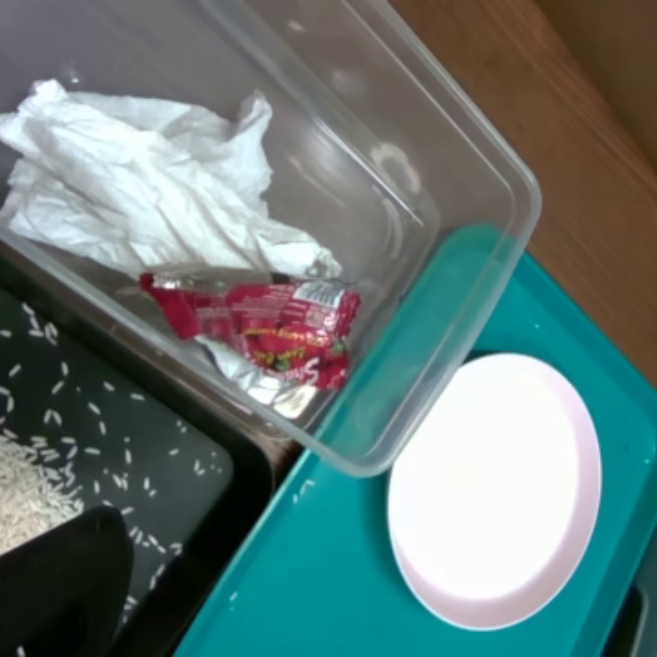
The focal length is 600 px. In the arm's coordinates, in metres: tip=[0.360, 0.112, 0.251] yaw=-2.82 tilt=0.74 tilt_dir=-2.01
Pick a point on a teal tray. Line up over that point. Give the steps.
Teal tray: pixel (311, 595)
Where the gripper would land: (158, 413)
Error right in the image ~ 0.088 m
Error up in the image ~ -0.112 m
Image right, in the arm's axes = (cos(yaw), sin(yaw)) = (cos(-2.82), sin(-2.82)) = (-0.949, -0.316)
Image up, in the arm's axes = (-sin(yaw), cos(yaw)) = (0.316, -0.949)
Move = error right * image right + error up * image up = 0.088 * (-0.949, -0.316) + (-0.112) * (0.316, -0.949) = (-0.119, 0.078) m
Target = tip + move = (0.360, 0.112) + (-0.119, 0.078) = (0.241, 0.190) m
Length of the move = sqrt((-0.119)**2 + 0.078**2) = 0.142 m
Lined up before the move (within 0.02 m)? 0.142 >= 0.02, so no
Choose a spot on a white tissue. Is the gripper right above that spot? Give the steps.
White tissue: pixel (141, 176)
Where the gripper would land: (158, 413)
Error right in the image ~ -0.017 m
Error up in the image ~ 0.112 m
Image right, in the arm's axes = (cos(yaw), sin(yaw)) = (cos(-2.82), sin(-2.82)) = (-0.949, -0.316)
Image up, in the arm's axes = (-sin(yaw), cos(yaw)) = (0.316, -0.949)
Move = error right * image right + error up * image up = -0.017 * (-0.949, -0.316) + 0.112 * (0.316, -0.949) = (0.052, -0.101) m
Target = tip + move = (0.360, 0.112) + (0.052, -0.101) = (0.412, 0.011) m
Length of the move = sqrt(0.052**2 + (-0.101)**2) = 0.114 m
Lined up (within 0.02 m)? 0.114 >= 0.02, so no
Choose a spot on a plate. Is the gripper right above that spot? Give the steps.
Plate: pixel (493, 502)
Where the gripper would land: (158, 413)
Error right in the image ~ 0.224 m
Error up in the image ~ -0.071 m
Image right, in the arm's axes = (cos(yaw), sin(yaw)) = (cos(-2.82), sin(-2.82)) = (-0.949, -0.316)
Image up, in the arm's axes = (-sin(yaw), cos(yaw)) = (0.316, -0.949)
Move = error right * image right + error up * image up = 0.224 * (-0.949, -0.316) + (-0.071) * (0.316, -0.949) = (-0.235, -0.003) m
Target = tip + move = (0.360, 0.112) + (-0.235, -0.003) = (0.125, 0.109) m
Length of the move = sqrt((-0.235)**2 + (-0.003)**2) = 0.235 m
Lined up (within 0.02 m)? 0.235 >= 0.02, so no
